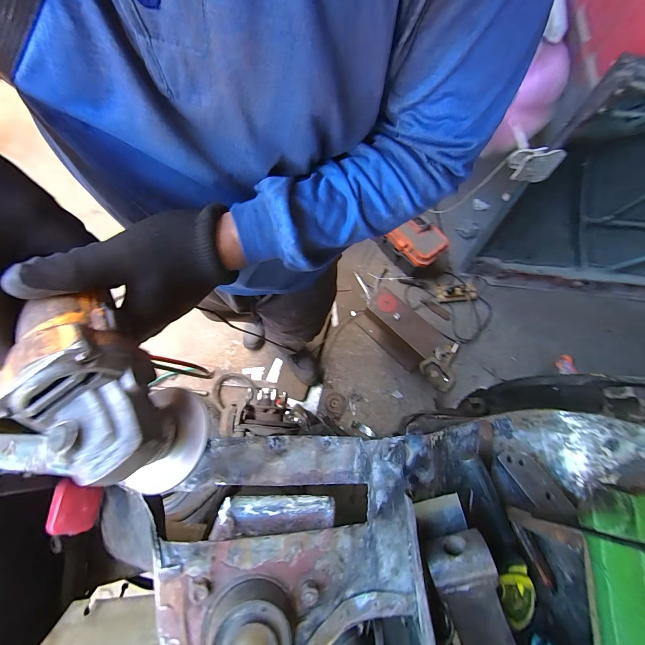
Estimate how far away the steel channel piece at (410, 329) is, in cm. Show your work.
Edges: (368, 302), (434, 356)
Real size ≈ 37.6 cm
Apparent size = sqrt((434 - 368)^2 + (356 - 302)^2) = 85 px
Focal length ≈ 290 px
Depth = focal length * real size / apparent size = 290 * 37.6 / 85 = 128.3 cm
